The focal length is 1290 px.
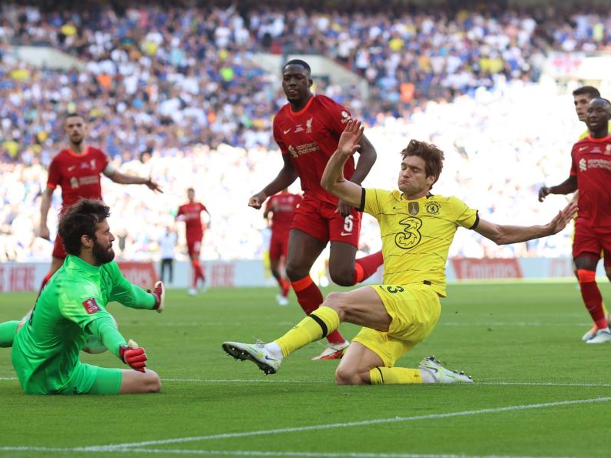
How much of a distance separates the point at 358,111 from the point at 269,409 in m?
37.1

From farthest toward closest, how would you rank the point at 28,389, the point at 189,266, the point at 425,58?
the point at 425,58, the point at 189,266, the point at 28,389

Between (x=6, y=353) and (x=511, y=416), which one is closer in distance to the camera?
(x=511, y=416)

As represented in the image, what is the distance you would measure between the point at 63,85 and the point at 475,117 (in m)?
13.6

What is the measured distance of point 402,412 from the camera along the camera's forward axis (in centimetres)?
737

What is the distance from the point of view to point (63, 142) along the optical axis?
3869cm

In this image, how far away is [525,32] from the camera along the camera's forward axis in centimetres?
4949

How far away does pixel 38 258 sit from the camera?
35039 mm

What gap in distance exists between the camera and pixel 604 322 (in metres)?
14.1

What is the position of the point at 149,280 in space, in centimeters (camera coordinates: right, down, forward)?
(-421, 140, 3499)

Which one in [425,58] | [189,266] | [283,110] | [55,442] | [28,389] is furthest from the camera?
[425,58]

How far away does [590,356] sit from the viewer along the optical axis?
1198 cm

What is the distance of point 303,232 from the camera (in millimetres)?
11766

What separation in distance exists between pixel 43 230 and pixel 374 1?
38.2 metres

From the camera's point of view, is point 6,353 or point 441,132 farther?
point 441,132

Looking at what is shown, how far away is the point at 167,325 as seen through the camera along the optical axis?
1832 centimetres

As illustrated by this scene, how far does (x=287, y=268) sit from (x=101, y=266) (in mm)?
3574

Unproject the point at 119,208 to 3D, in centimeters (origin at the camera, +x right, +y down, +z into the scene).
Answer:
(-521, -56, 3626)

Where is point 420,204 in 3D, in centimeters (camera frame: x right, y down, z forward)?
(82, -18, 919)

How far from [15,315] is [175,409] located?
13.7 metres

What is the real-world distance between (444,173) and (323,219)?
29.1 m

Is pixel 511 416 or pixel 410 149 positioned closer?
pixel 511 416

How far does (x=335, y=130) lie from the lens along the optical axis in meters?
11.6
